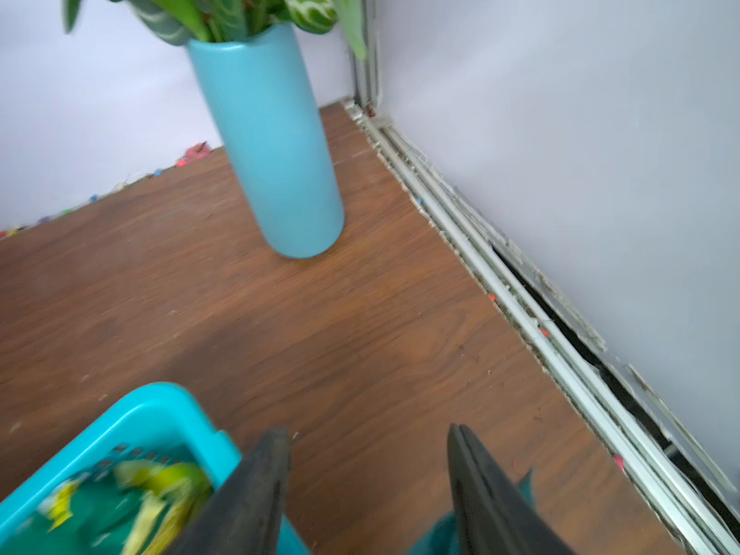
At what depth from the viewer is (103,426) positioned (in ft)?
0.637

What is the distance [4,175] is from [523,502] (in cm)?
62.5

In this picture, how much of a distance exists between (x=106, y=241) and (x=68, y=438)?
0.219 m

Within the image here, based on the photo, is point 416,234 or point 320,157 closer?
point 320,157

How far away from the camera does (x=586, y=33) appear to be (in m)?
0.223

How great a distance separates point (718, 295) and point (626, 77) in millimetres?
155

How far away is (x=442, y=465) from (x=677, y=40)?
0.317 meters

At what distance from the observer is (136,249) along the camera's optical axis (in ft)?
1.251

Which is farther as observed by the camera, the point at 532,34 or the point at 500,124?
the point at 500,124

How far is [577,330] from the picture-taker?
0.342 meters

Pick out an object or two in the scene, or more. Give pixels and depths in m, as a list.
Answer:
- teal cylindrical vase (271, 144): 0.249 m

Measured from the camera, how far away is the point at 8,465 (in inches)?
10.91

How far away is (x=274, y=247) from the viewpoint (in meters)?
0.360

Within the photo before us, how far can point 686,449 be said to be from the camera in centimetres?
27.8

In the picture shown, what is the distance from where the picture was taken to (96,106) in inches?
15.30

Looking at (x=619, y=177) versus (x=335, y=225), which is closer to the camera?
(x=619, y=177)

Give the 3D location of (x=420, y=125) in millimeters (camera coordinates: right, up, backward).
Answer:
(74, 212, -461)

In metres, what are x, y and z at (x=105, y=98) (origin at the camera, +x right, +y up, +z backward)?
(-0.342, 0.215, -0.388)
